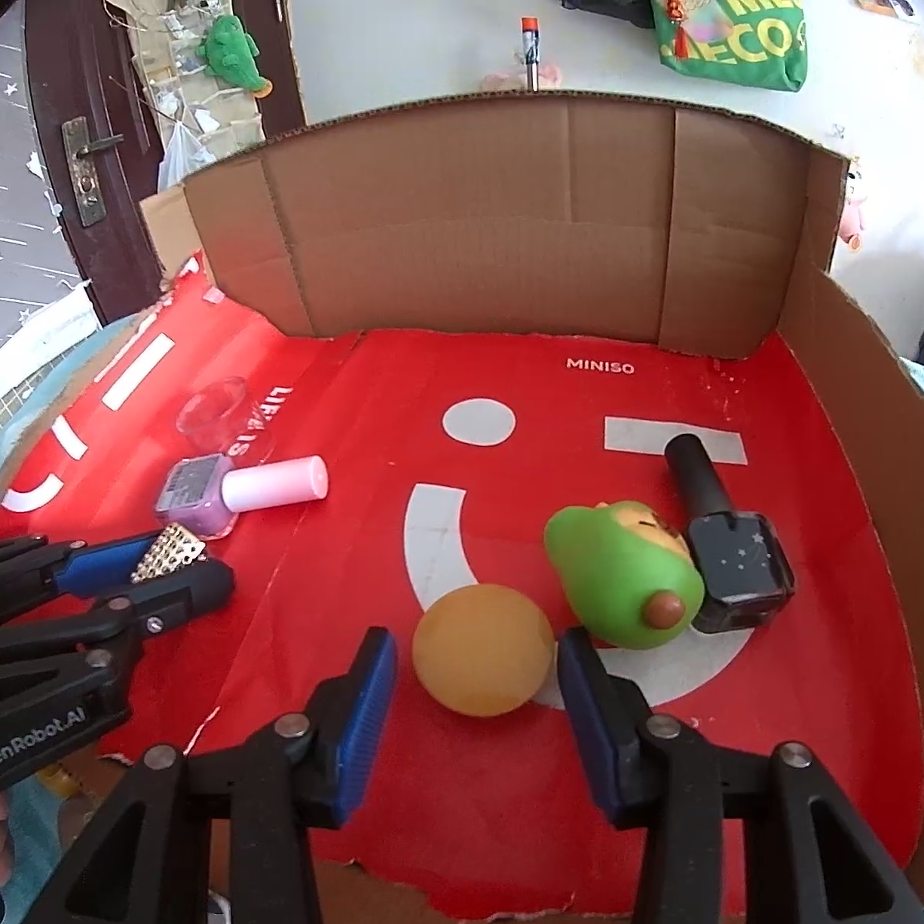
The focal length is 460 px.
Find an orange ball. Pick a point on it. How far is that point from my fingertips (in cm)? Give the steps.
Where the fingertips would meet: at (479, 650), depth ≈ 12.9 cm
Orange ball: at (482, 650), depth ≈ 11.0 cm
Ahead = object depth - fingertip depth = 11.0 - 12.9 = -1.9 cm
Right of the fingertips ≈ 0.1 cm
Down from the fingertips ≈ -0.5 cm
Straight-line distance = sqrt(ahead^2 + right^2 + down^2) = sqrt((-1.9)^2 + 0.1^2 + (-0.5)^2) = 2.0 cm
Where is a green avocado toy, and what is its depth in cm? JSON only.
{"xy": [622, 575], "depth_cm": 9.7}
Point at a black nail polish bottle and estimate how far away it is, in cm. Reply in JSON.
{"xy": [731, 546], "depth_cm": 12.7}
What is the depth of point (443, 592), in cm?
14.9
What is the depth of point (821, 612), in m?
0.122
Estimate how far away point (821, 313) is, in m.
0.146
